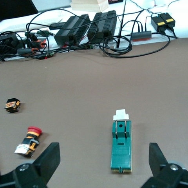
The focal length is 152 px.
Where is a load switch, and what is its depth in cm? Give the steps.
Position in the image: (121, 146)
Endpoints: (121, 109), (121, 173)
Span in the image = 173 - 109 = 64 px
Real span ≈ 14.2 cm
Distance = focal length * real span / span in the image = 152 * 14.2 / 64 = 33.7 cm
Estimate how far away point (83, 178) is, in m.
0.341
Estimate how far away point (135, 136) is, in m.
0.386
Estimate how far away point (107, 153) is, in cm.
37.0
